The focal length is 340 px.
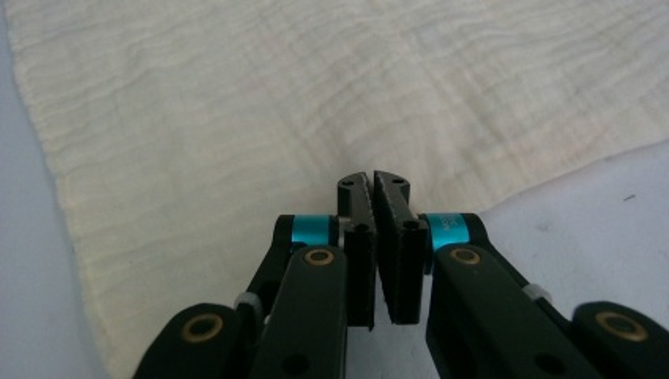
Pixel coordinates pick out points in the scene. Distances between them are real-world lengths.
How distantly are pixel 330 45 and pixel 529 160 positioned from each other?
88 mm

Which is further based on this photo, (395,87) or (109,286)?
(395,87)

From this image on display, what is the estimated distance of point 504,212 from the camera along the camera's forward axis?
112 mm

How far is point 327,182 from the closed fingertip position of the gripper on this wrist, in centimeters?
1.5

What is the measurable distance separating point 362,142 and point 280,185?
0.03 metres

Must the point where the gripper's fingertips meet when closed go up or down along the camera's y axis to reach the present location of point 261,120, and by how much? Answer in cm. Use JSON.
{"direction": "up", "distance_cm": 3.2}

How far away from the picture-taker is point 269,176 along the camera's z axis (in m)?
0.12

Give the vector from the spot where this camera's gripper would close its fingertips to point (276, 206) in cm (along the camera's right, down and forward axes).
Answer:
(-2.8, -0.1, 0.2)

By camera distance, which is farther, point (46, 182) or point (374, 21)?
point (374, 21)

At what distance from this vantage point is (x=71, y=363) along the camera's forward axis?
0.10 m

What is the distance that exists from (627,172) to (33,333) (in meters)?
0.20

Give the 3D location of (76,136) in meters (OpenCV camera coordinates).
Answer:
(-0.096, -0.020, 0.127)

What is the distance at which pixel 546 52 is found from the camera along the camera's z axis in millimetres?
138

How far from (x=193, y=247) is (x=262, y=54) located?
81 mm

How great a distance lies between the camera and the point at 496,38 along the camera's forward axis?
0.14 m

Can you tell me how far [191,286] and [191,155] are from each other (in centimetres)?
4.6

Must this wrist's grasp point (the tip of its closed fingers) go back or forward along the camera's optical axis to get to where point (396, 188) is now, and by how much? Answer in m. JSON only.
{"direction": "back", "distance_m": 0.023}

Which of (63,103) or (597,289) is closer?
(597,289)

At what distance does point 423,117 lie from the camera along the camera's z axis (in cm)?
12.7

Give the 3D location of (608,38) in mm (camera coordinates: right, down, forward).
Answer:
(113, -62, 141)

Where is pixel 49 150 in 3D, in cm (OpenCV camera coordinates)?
(-10.4, -1.4, 12.5)

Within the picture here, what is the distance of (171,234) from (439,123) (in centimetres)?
10.0

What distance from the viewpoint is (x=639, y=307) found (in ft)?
0.33

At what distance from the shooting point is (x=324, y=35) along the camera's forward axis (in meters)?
0.14

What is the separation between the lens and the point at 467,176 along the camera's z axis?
117 millimetres
